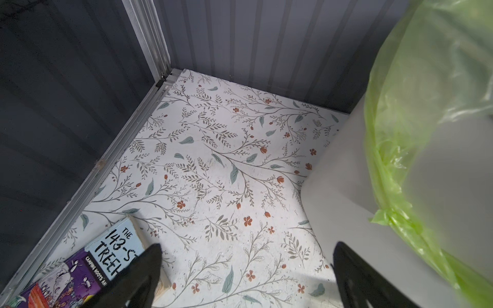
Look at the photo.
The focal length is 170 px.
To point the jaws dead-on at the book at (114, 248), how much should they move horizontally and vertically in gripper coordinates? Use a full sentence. The sideways and vertical offset from the gripper's axis to the book at (114, 248) is 0.199 m to the left and 0.150 m down.
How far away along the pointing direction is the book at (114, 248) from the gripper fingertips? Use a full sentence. Projected onto the approach axis, the distance from the fingertips to the book at (114, 248) comes to 0.116 m.
